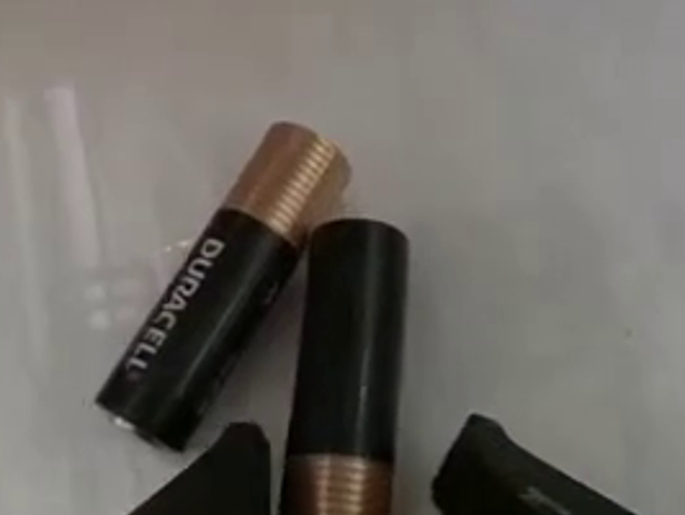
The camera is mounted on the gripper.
How far does the battery at pixel (178, 361) lie from the point of view of this shot?
Somewhere near 10.3 centimeters.
Looking at the battery at pixel (178, 361), how wide is it?
I'd estimate 1.2 centimeters.
Determine the length of the battery at pixel (178, 361).
Around 4.5 centimeters, longest side.
